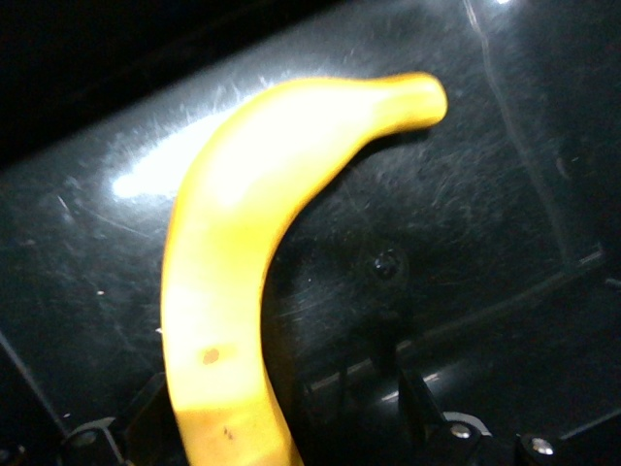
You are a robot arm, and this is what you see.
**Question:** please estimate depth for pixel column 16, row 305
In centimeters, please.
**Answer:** 14.6 cm

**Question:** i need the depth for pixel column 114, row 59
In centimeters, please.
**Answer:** 13.0 cm

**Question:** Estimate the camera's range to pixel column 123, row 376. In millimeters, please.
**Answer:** 153 mm

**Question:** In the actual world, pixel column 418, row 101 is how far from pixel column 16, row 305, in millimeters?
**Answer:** 168 mm

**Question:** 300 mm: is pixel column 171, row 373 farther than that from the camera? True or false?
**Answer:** false

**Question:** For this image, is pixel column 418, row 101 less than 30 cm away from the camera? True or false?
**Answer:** true

